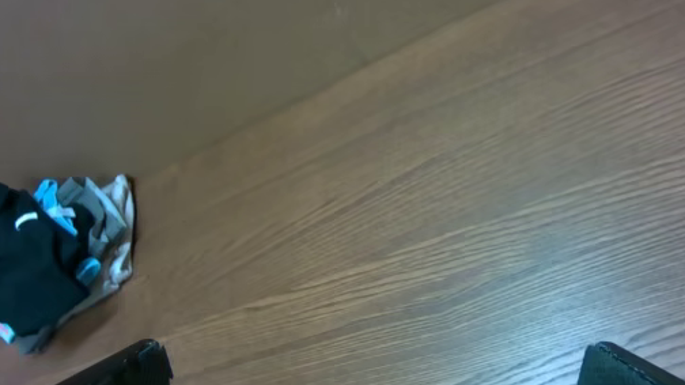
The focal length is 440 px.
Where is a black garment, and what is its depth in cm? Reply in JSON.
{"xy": [19, 263], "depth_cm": 69.0}
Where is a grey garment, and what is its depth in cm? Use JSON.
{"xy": [74, 192], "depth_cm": 80.6}
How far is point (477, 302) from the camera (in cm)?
47.3
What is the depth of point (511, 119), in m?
0.572
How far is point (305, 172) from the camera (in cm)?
70.3
